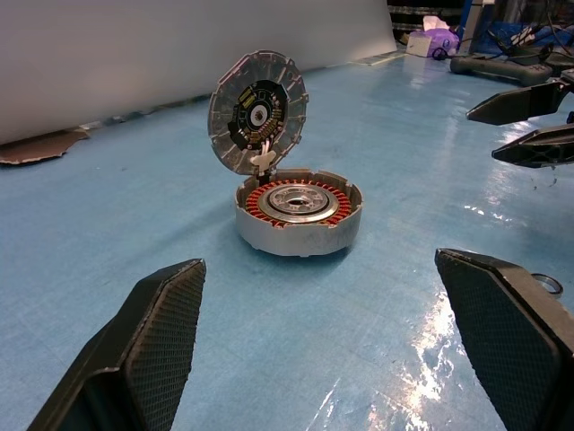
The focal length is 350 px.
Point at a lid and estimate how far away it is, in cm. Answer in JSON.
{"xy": [257, 105], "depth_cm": 25.6}
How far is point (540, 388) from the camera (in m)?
0.065
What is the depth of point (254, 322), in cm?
20.1
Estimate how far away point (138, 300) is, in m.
0.077
